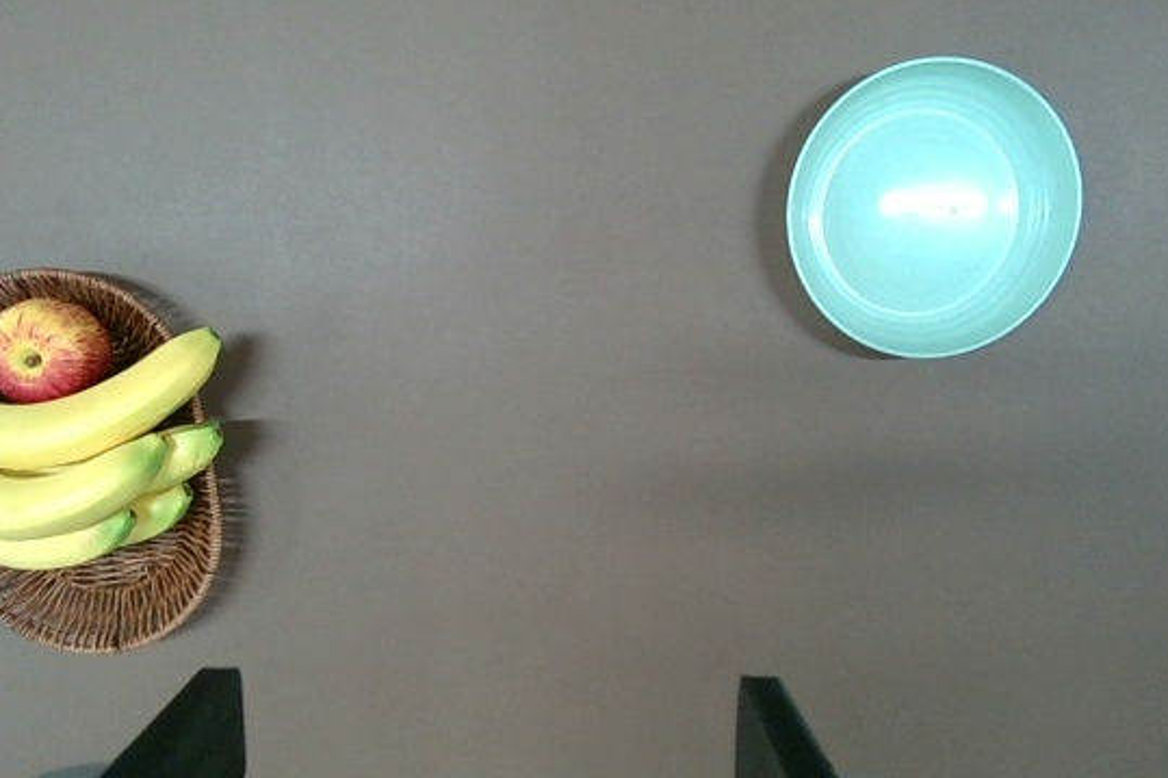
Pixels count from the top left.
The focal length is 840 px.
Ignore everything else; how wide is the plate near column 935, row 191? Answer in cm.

19.5 cm

